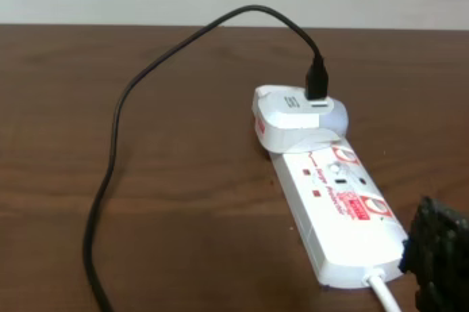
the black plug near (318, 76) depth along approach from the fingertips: 9.6 in
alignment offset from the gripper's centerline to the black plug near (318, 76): right by 4.3 in and down by 2.3 in
